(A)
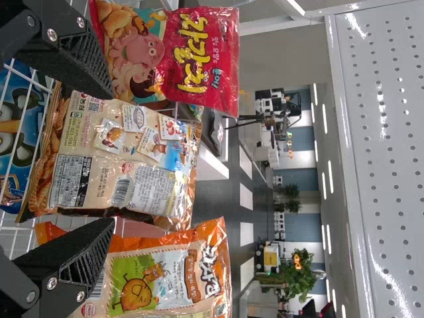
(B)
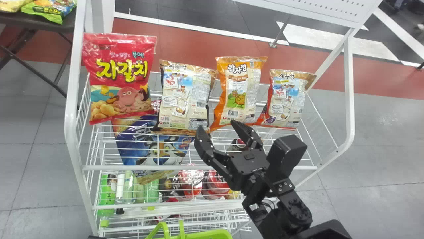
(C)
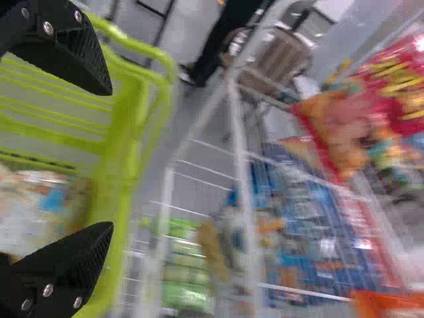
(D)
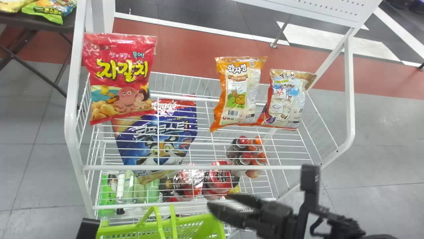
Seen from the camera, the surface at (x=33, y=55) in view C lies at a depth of 111 millimetres.
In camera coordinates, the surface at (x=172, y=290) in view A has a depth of 289 millimetres.
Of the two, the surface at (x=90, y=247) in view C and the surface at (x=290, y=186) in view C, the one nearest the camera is the surface at (x=90, y=247) in view C.
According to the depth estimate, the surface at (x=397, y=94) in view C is 373 millimetres from the camera.
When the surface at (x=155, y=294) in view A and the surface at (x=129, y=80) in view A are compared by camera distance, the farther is the surface at (x=129, y=80) in view A.
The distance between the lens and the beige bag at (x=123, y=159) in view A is 316 millimetres.
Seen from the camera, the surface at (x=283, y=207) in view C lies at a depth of 430 millimetres.
